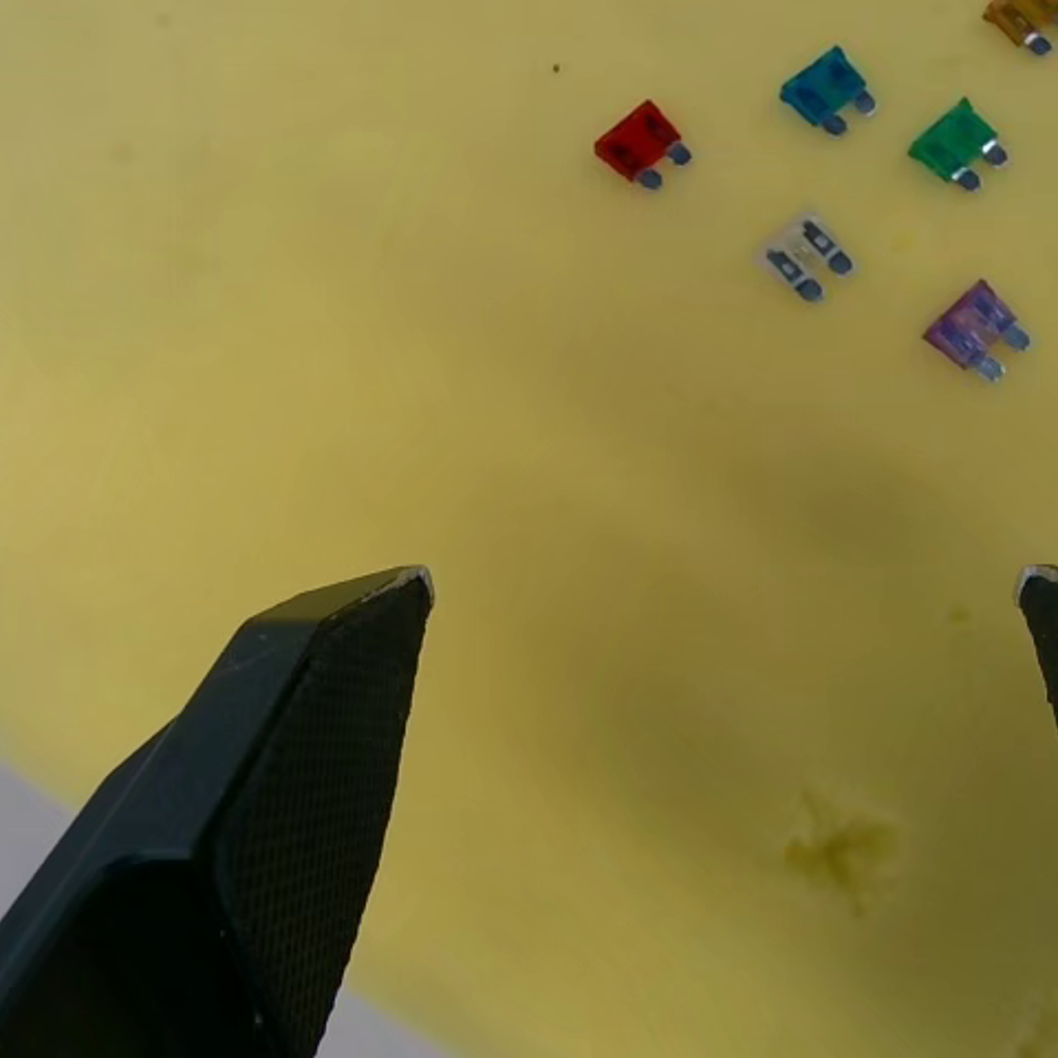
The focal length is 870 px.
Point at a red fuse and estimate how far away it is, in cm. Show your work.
Position in the image: (640, 144)
Edges: (616, 172), (674, 124)
Apparent size = √((674 - 616)² + (172 - 124)²) = 75 px
True size ≈ 1.9 cm
Depth = focal length · true size / apparent size = 870 · 1.9 / 75 = 22.0 cm
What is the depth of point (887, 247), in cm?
20.3
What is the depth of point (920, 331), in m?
0.196
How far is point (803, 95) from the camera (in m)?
0.212
